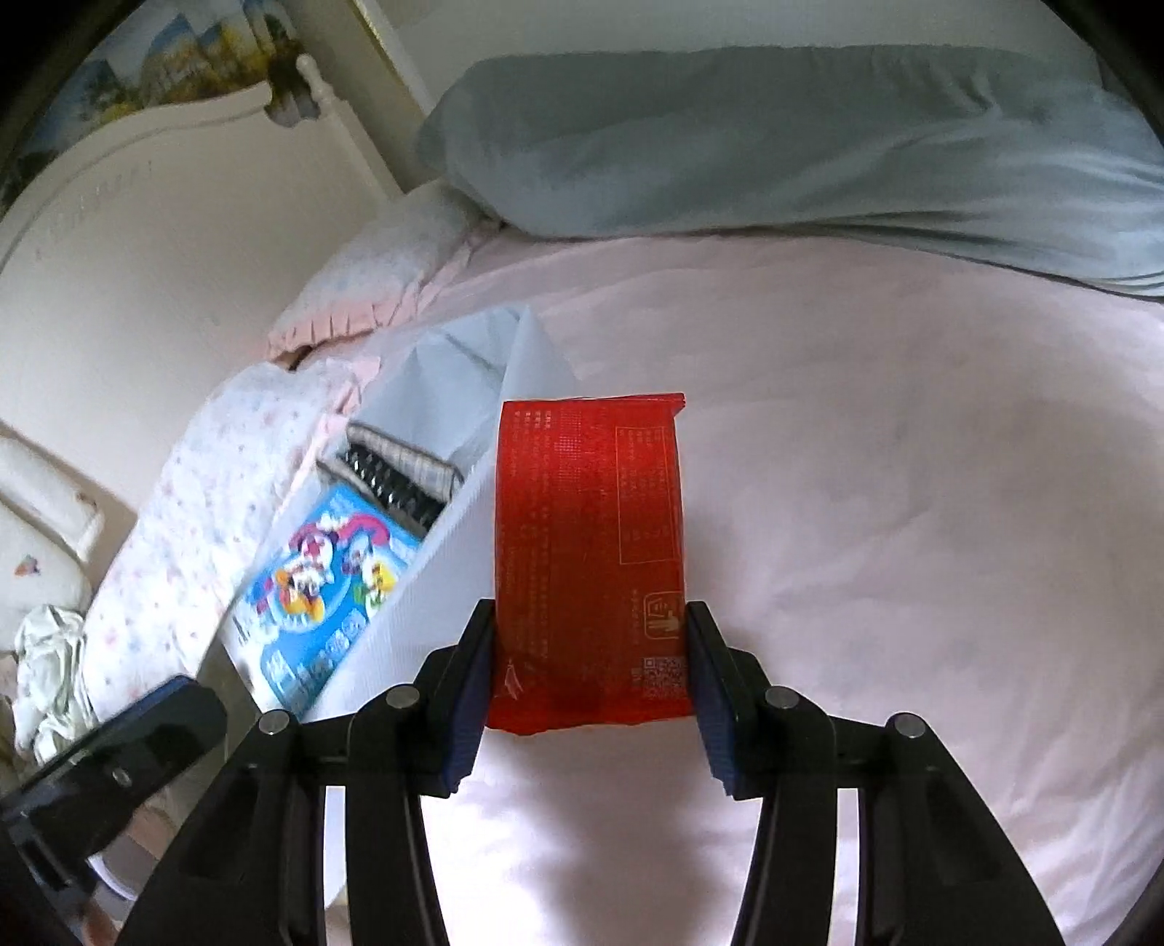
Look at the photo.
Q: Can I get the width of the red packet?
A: 5.2 cm
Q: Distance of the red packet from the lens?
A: 11.8 cm
